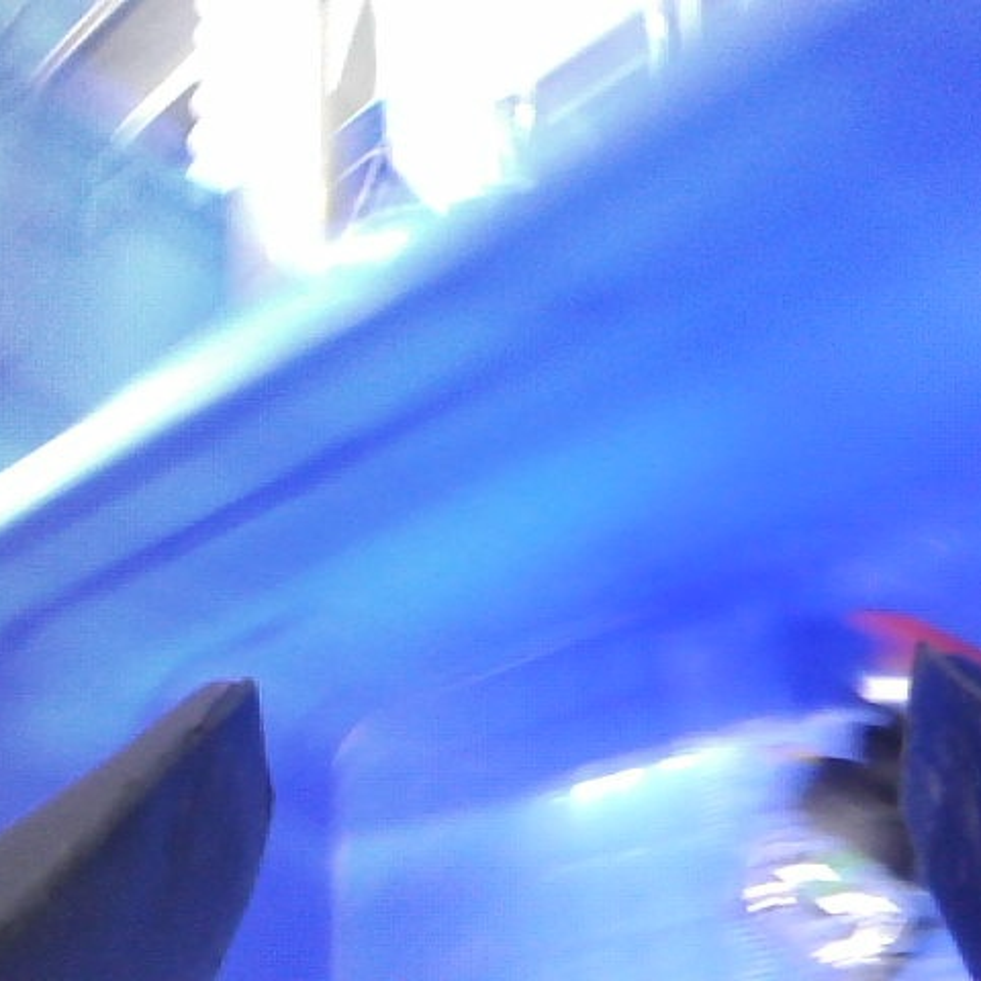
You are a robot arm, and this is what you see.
**Question:** Quick one: lateral offset from the jaws to the blue box at 591,452? [inches]
**Answer:** 0.1 in to the right

**Question:** Robot, how far forward along the gripper's pointing direction is the blue box at 591,452 from your fingertips? [inches]
**Answer:** approx. 4.7 in

